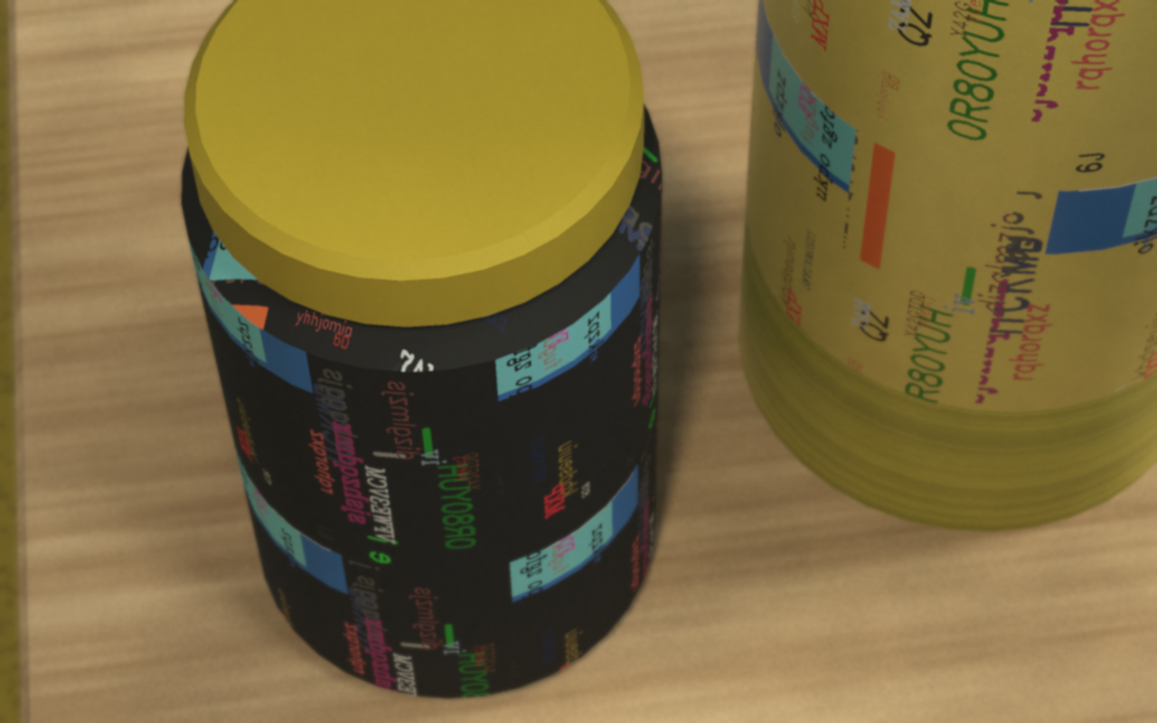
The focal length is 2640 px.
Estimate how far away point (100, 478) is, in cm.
49.2
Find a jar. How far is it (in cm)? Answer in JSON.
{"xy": [434, 323], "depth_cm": 37.1}
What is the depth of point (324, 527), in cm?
41.9
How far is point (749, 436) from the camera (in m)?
0.495
